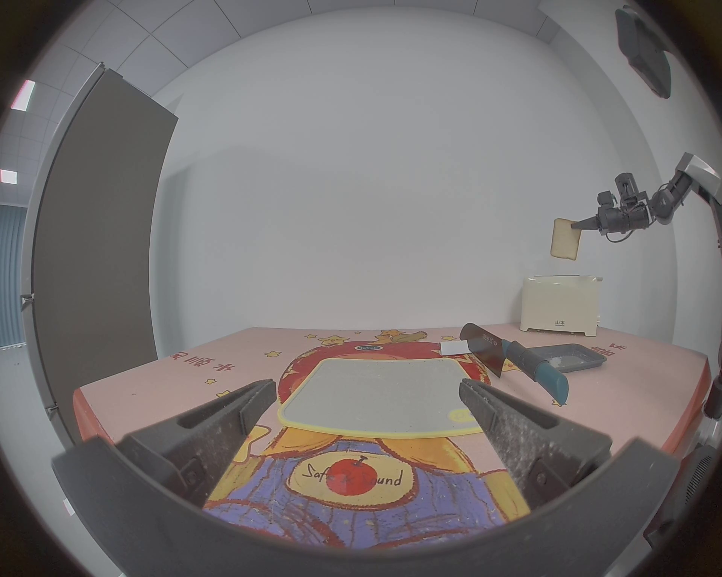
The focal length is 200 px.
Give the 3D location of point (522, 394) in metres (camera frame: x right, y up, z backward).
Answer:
(0.209, -0.141, -0.201)

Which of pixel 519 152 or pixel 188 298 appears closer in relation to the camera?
pixel 519 152

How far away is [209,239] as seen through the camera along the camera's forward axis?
2.107 ft

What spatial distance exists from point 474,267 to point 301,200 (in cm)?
62.0

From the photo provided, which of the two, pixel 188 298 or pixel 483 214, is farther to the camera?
pixel 188 298

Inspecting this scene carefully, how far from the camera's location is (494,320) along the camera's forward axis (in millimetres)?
589

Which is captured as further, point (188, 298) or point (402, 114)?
point (188, 298)

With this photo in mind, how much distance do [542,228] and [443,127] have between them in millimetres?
536

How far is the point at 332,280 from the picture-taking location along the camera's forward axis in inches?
24.41

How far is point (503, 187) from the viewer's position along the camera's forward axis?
57.4 cm

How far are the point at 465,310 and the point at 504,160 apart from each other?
0.591 m

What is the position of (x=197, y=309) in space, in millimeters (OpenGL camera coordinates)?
(-709, -82, -656)

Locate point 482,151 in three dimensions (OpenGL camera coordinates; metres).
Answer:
(0.427, 0.513, -0.562)

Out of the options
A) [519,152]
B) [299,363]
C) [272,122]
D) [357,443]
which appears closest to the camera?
[357,443]

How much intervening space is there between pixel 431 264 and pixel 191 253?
3.135 ft

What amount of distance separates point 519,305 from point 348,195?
2.316 ft

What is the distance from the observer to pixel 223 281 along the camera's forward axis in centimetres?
64.4

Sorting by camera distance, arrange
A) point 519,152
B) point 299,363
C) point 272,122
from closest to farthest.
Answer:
point 299,363 < point 519,152 < point 272,122

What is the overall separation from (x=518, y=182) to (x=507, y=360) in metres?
0.669

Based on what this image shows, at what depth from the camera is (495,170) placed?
0.566 metres

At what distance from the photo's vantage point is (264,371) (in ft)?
1.019

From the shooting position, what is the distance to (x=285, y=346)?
45.7 cm

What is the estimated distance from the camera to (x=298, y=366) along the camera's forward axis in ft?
1.109
